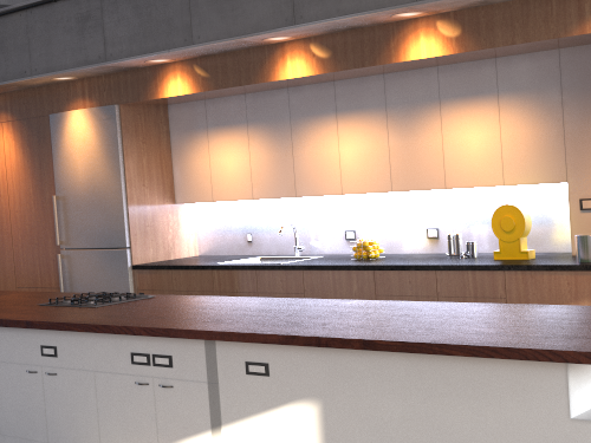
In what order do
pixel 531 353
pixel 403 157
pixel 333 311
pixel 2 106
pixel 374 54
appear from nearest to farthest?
1. pixel 531 353
2. pixel 333 311
3. pixel 374 54
4. pixel 403 157
5. pixel 2 106

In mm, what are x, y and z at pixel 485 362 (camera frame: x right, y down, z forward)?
(804, 596, 4404)

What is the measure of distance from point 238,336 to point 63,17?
448 cm

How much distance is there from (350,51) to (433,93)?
2.32ft

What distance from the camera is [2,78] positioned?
934cm

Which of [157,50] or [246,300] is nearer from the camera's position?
[246,300]

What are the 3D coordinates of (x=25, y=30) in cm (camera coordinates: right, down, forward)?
(-231, -164, 907)

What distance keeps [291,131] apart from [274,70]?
0.78 metres

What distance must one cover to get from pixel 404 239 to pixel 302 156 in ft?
3.58

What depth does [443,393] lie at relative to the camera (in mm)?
4556

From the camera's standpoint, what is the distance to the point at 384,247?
27.3ft

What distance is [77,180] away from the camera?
9.45 m

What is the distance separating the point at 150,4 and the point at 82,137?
182cm

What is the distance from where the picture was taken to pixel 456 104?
24.6ft

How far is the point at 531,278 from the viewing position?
21.6 ft

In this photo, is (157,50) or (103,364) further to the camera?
(157,50)

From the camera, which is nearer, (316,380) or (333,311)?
(316,380)

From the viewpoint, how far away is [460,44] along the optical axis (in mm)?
6799

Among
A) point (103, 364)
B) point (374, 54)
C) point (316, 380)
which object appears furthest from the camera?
point (374, 54)

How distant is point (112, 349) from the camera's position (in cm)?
604

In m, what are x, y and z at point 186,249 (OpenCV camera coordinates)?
(-1.00, 0.26, 9.62)

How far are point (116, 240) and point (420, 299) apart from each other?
317 cm

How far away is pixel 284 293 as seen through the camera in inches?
315
